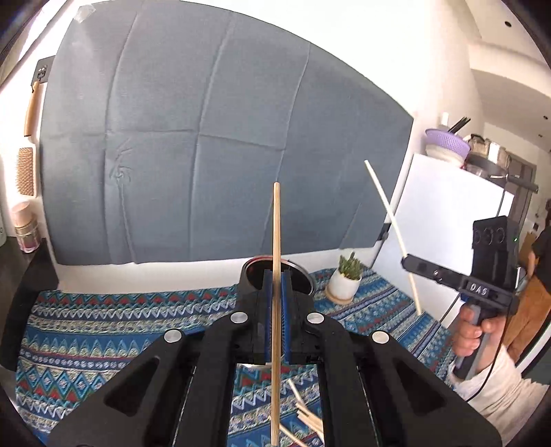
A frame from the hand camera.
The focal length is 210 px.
I'd like the distance from the camera to the desk @ column 103, row 309.
283 mm
what is distance of pixel column 289, row 245 to the camera
639 mm
In this image, which is closer: pixel column 137, row 279 or the white cabinet @ column 447, row 213?
pixel column 137, row 279
Could you tell me how far apart the desk @ column 103, row 309 and the white cabinet @ column 447, row 213 really are?
1108 mm
how far away is pixel column 362, row 174 from the camera in this shot
659 mm
Please identify which of pixel column 148, row 102 and pixel column 191, row 272 is nearest the camera.
pixel column 148, row 102
Do you think pixel column 172, row 347 or pixel column 146, row 344 is closer to the camera?
pixel column 172, row 347
Estimate the true distance between pixel column 148, row 102 and pixel column 146, row 344.
432 mm
